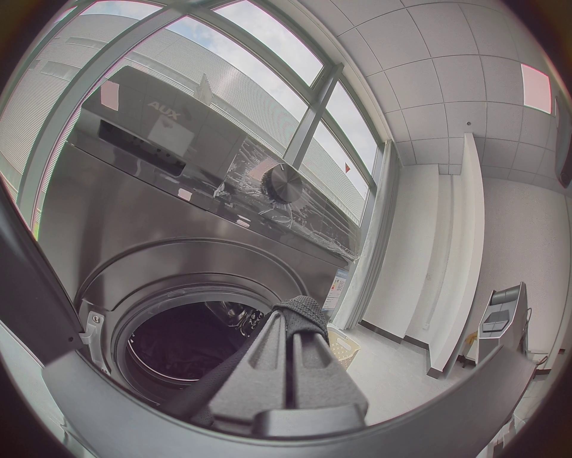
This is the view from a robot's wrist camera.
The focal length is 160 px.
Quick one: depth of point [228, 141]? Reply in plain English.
Around 17.5 cm.
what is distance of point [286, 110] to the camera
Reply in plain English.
Roughly 108.3 cm from the viewpoint.
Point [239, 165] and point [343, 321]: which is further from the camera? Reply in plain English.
Point [343, 321], I'd say.
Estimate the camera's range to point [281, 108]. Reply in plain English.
Estimated at 105.8 cm.
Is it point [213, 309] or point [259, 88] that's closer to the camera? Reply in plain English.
Point [213, 309] sits closer.
